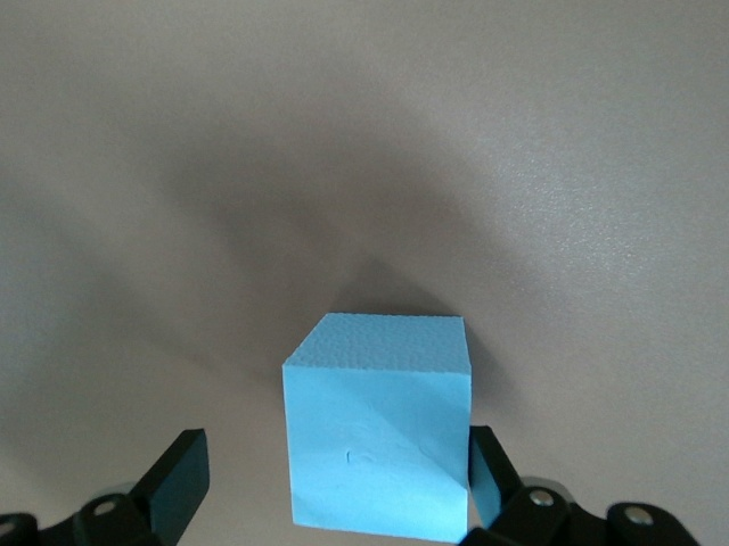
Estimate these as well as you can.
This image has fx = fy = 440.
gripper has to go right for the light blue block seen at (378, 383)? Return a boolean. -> true
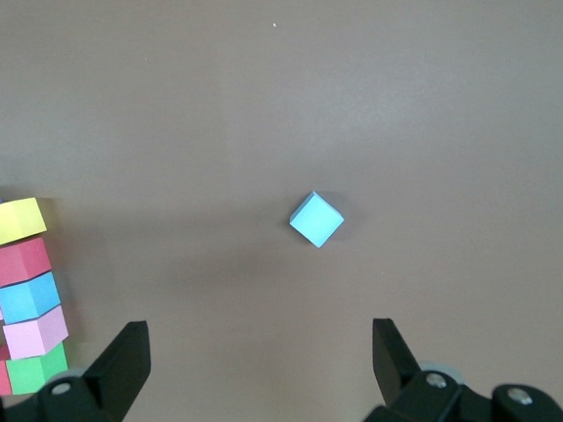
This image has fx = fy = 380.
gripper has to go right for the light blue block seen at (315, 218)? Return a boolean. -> true
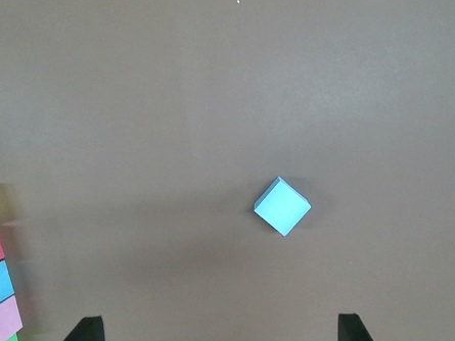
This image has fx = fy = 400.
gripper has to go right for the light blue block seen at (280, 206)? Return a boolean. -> true
